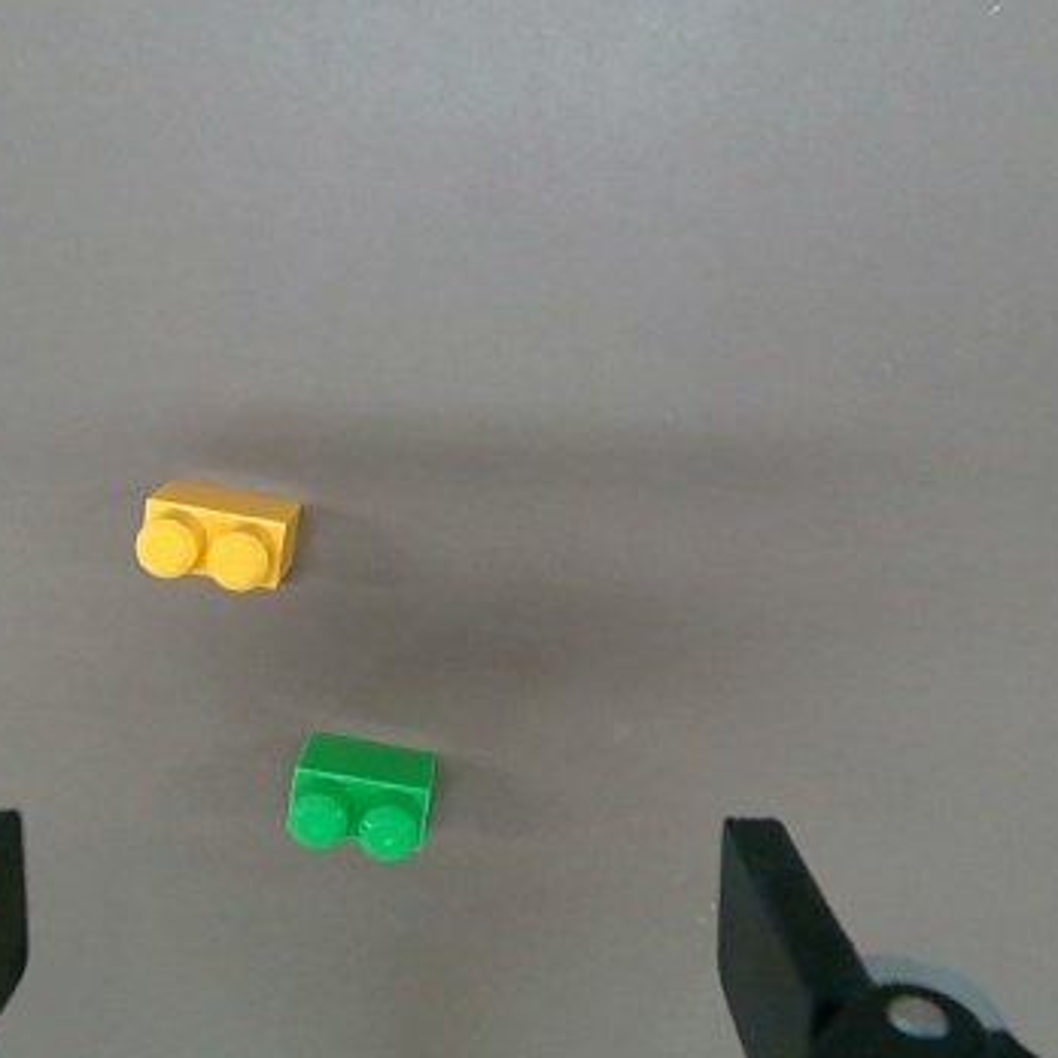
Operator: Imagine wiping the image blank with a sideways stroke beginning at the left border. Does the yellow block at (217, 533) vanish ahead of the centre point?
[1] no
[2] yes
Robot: [2] yes
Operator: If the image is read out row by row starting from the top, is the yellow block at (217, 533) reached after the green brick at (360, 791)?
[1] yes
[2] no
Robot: [2] no
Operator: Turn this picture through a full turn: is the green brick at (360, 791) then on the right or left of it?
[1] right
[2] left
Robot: [2] left
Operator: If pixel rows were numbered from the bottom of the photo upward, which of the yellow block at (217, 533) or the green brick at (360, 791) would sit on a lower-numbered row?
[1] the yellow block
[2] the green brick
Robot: [2] the green brick
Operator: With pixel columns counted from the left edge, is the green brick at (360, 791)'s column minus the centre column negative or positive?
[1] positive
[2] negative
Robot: [2] negative
